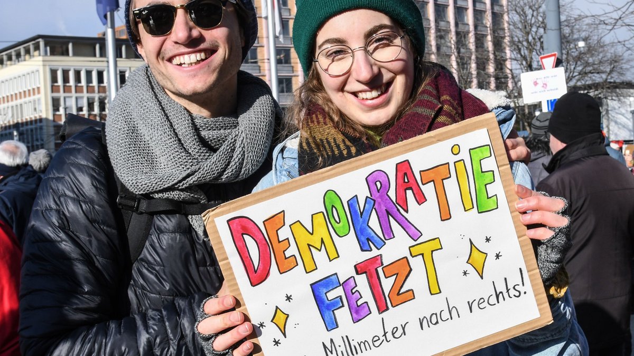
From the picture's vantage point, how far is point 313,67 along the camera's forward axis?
224 cm

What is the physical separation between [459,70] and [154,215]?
32752 mm

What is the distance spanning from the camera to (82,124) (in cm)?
241

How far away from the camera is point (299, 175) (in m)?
2.02

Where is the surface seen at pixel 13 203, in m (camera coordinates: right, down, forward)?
(-2.26, 0.19, 4.57)

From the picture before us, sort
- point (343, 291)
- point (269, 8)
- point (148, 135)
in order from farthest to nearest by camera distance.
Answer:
point (269, 8) → point (148, 135) → point (343, 291)

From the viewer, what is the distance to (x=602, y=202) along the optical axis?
4.16 metres

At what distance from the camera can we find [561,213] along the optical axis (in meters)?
1.70

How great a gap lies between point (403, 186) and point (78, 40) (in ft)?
273

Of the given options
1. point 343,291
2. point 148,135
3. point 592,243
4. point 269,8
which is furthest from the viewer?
point 269,8

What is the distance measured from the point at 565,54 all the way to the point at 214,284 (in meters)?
30.1

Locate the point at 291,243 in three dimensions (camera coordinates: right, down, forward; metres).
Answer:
(-0.07, 0.18, 1.71)

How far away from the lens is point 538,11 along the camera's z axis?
94.5ft

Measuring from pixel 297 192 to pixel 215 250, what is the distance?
277 mm

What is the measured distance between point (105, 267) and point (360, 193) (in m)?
0.89

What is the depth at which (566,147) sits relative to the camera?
458 cm

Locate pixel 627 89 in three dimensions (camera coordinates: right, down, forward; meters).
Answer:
(17.00, -4.85, 33.59)

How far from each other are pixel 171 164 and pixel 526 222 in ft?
3.89

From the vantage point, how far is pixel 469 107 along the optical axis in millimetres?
2066

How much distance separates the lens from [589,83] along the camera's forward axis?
32.5m

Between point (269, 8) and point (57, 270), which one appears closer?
point (57, 270)

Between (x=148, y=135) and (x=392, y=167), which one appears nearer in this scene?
(x=392, y=167)
